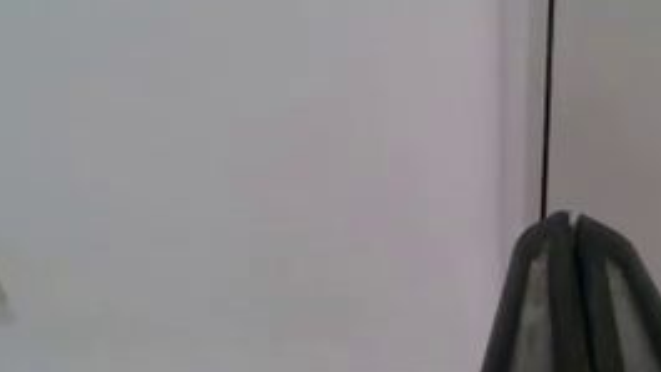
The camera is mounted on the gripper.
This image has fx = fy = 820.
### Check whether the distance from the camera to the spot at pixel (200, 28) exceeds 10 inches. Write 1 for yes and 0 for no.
1

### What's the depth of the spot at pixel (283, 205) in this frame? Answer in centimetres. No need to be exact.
approximately 73 centimetres

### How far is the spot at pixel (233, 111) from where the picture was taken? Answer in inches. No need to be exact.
approximately 27 inches

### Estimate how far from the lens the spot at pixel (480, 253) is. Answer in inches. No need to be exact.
approximately 29 inches

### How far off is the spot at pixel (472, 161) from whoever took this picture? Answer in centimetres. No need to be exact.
approximately 68 centimetres

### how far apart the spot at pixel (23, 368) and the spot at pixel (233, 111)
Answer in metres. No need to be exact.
approximately 0.38 metres

